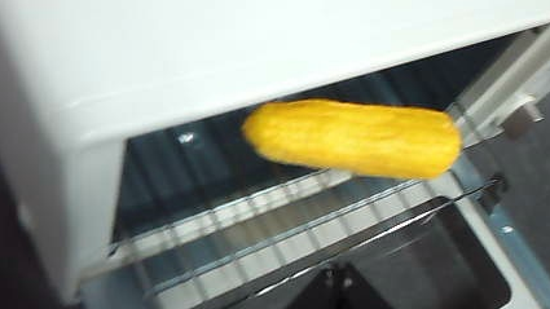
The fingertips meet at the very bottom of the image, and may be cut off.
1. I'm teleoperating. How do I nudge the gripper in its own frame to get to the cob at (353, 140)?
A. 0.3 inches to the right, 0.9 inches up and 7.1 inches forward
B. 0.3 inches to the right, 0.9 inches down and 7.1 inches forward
B
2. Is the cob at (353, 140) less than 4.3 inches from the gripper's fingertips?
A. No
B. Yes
A
